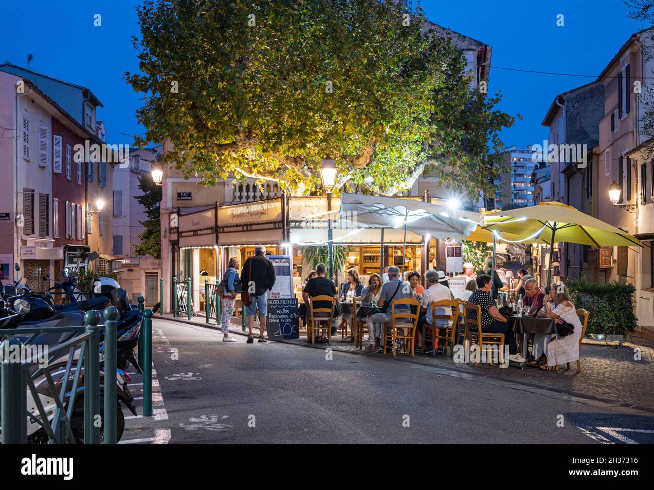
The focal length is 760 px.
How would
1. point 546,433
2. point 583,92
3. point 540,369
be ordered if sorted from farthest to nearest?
point 583,92
point 540,369
point 546,433

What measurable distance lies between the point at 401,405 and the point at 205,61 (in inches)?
539

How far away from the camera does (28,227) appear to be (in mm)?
28507

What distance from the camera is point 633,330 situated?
54.0 feet

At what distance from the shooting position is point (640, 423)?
311 inches

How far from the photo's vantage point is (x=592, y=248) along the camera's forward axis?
29.4 m

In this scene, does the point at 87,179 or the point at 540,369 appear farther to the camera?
the point at 87,179

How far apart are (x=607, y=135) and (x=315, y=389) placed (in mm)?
21293

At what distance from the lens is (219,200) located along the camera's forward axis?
2925cm

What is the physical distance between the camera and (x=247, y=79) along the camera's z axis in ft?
65.3

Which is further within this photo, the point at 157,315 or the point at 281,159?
the point at 157,315

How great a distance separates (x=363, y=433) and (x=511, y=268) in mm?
45435

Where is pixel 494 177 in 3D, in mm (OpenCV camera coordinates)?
(5933, -2397, 26949)

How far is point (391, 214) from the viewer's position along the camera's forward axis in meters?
15.5

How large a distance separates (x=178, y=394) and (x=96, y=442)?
4.76m

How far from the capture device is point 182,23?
1965 centimetres

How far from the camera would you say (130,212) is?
56237 mm

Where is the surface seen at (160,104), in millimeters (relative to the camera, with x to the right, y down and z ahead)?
(-4458, -3783, 20406)

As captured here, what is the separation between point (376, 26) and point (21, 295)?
14255 millimetres

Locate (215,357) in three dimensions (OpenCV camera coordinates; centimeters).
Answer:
(-193, 194, 1314)

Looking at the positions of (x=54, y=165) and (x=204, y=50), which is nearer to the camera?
(x=204, y=50)

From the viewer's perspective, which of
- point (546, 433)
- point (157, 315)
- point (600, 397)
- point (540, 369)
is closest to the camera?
point (546, 433)

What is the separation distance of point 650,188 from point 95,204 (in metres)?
30.5
